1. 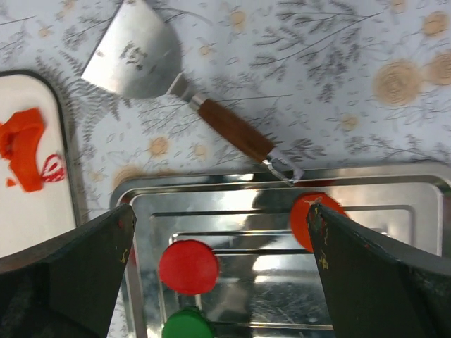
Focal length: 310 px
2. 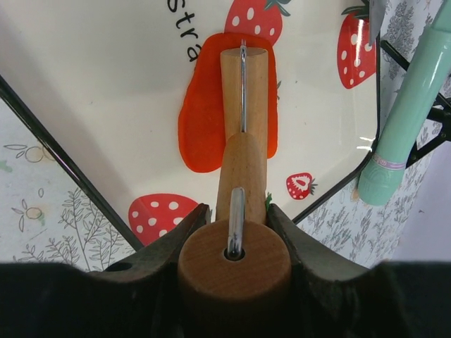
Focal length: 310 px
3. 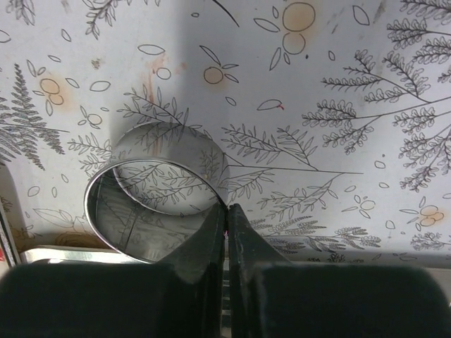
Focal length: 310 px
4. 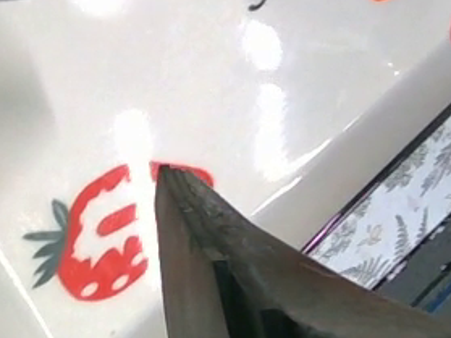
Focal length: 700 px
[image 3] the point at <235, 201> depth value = 18.1 cm
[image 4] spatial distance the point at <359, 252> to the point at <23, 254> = 19.6 cm
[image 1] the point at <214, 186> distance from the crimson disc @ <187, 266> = 9.3 cm
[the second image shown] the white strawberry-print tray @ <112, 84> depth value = 18.0 cm
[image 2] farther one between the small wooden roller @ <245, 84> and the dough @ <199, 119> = the dough
